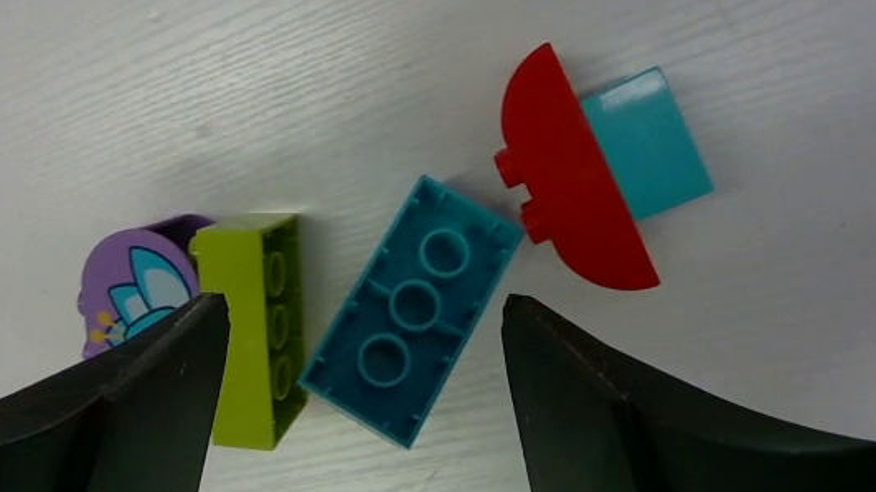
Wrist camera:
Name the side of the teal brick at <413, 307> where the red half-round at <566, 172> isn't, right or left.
Left.
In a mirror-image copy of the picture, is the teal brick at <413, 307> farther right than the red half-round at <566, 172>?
Yes.
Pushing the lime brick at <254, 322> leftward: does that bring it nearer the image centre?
No.
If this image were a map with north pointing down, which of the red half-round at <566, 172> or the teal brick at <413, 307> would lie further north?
The teal brick.
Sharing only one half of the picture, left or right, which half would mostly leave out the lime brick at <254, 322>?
Right.
